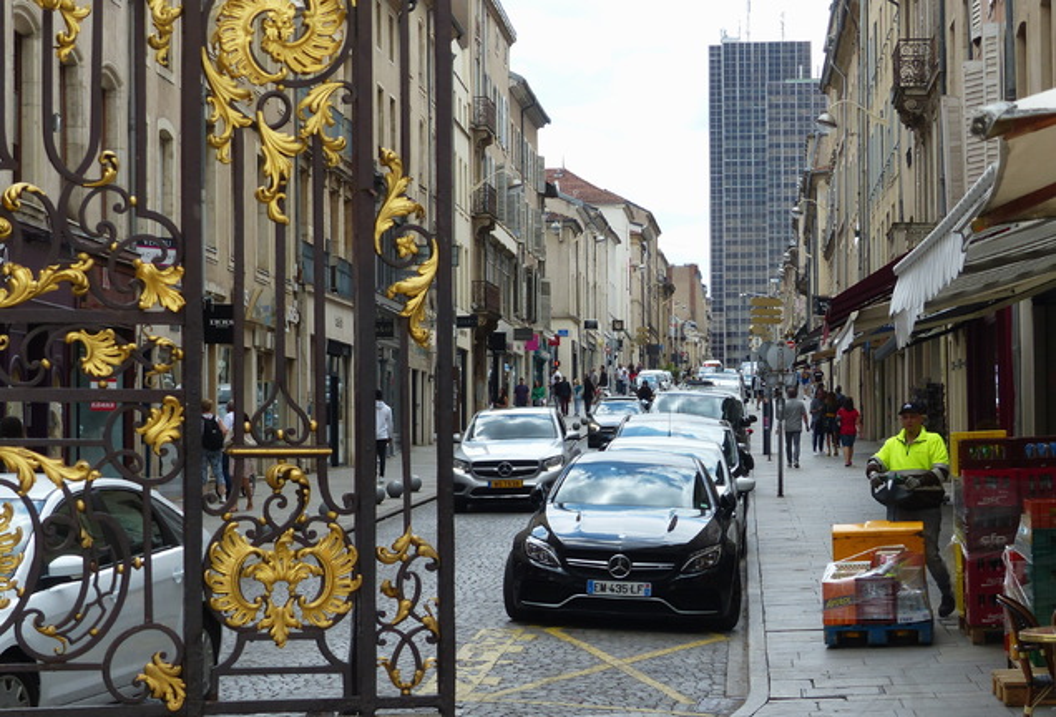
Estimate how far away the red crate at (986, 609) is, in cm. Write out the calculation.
Opposite edges: (965, 611), (1003, 611)
Real size ≈ 28.5 cm
Size in pixels = 1003 − 965 = 38 px
Focal length ≈ 1660 px
Depth = focal length × real size ÷ size in pixels = 1660 × 28.5 ÷ 38 = 1245.0 cm
